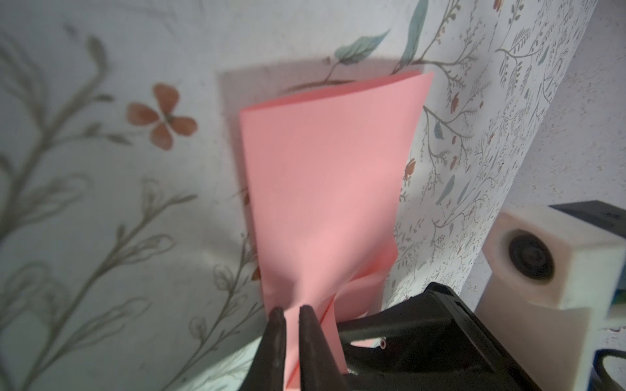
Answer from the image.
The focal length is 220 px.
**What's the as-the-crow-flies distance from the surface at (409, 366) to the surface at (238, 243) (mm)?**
about 144mm

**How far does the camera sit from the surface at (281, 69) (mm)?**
about 60mm

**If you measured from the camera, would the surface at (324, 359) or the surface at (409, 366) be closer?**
the surface at (324, 359)

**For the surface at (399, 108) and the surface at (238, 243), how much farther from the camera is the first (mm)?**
about 25mm

